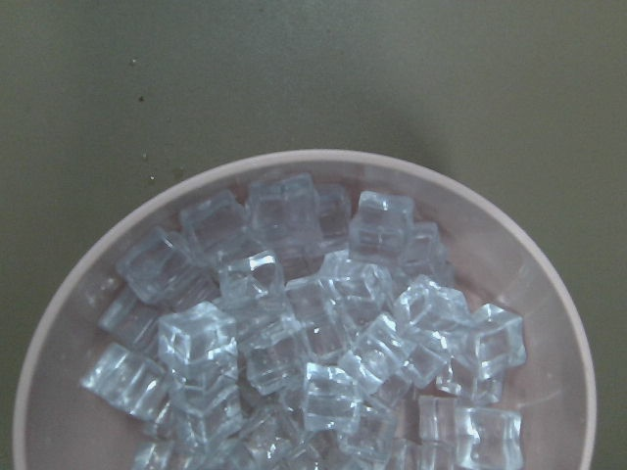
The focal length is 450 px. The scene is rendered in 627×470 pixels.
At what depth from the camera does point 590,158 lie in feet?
0.834

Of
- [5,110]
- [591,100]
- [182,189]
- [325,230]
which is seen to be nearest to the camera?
[182,189]

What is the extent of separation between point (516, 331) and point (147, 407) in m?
0.155

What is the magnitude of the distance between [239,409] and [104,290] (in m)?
0.084

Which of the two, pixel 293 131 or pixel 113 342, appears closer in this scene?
pixel 113 342

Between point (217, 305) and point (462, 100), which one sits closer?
point (217, 305)

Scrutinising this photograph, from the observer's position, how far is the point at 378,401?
0.695 ft

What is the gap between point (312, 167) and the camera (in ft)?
0.496

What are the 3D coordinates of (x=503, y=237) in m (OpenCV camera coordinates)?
(0.066, 0.001, 0.160)

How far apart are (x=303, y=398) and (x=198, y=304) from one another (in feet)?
0.217

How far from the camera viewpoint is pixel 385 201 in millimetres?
175

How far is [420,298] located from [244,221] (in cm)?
7.9

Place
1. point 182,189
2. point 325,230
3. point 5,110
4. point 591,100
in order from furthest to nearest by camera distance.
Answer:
point 591,100, point 5,110, point 325,230, point 182,189

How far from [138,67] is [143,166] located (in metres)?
0.049

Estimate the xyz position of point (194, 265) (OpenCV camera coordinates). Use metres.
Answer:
(-0.046, 0.012, 0.173)

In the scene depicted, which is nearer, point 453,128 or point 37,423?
point 37,423

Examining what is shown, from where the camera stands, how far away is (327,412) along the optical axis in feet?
0.673

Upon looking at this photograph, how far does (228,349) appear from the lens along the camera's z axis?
191mm

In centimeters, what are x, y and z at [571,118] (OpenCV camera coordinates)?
(14.2, -6.3, 25.0)

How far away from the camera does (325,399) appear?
0.205 meters

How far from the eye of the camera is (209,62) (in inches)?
8.96

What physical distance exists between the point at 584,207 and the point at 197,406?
23.1 cm

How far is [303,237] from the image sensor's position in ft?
0.581
